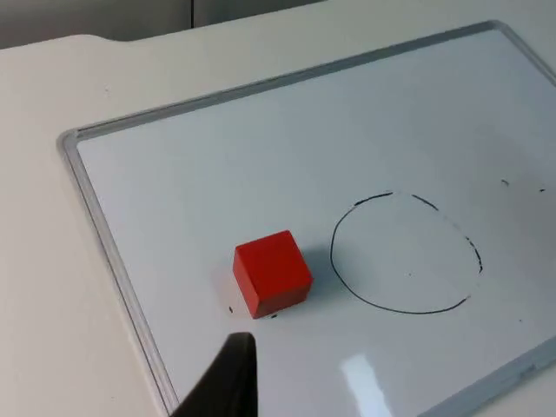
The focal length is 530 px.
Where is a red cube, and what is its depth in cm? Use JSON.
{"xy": [272, 273], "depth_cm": 42.2}
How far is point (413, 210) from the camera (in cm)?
53.6
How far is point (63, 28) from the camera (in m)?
0.64
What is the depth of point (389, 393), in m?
0.44
